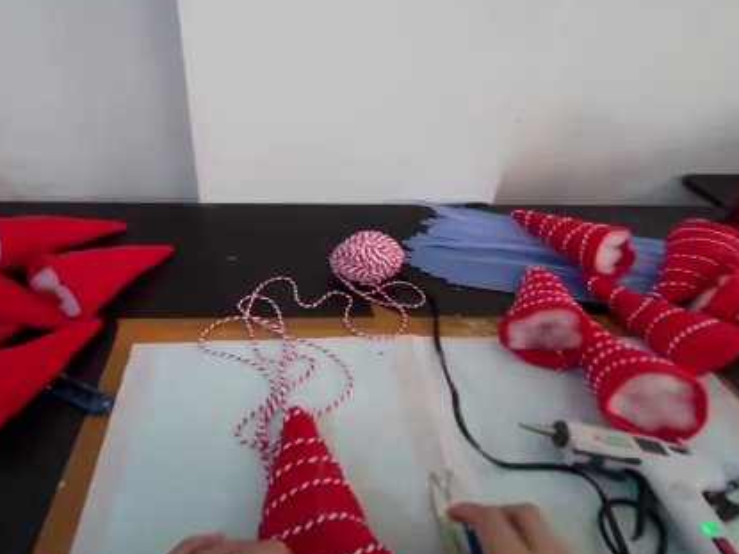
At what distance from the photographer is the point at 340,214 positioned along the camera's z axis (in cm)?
76.0

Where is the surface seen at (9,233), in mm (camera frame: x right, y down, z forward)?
(-381, -58, 563)

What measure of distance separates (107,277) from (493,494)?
40.9 centimetres

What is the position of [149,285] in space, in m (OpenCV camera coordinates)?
(-0.245, 0.011, 0.622)

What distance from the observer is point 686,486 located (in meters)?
0.480

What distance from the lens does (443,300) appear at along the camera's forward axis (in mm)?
643

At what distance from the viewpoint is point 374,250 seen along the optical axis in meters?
0.615

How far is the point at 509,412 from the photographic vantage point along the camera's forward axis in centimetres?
52.2

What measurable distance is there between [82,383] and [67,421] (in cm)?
3.9

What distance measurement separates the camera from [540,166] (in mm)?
858

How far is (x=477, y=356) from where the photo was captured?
57.8cm

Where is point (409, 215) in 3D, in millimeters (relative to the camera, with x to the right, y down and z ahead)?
(53, -111, 757)

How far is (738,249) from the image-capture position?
2.208ft

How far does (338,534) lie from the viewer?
38.1 centimetres
